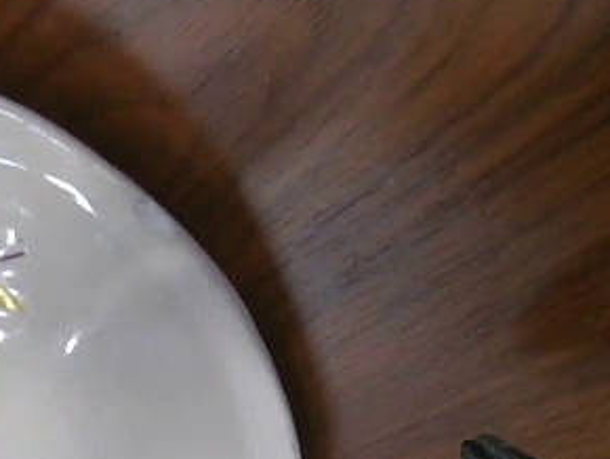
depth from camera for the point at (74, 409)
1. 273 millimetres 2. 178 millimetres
2.
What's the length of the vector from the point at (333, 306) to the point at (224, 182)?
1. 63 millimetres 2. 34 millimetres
2.
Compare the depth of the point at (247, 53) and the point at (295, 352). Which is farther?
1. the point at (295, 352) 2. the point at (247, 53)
1.
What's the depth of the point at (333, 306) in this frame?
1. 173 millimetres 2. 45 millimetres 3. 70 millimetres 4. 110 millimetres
1.
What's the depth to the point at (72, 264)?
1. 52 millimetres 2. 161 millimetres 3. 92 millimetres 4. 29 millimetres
2.
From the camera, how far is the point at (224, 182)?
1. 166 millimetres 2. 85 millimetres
1.
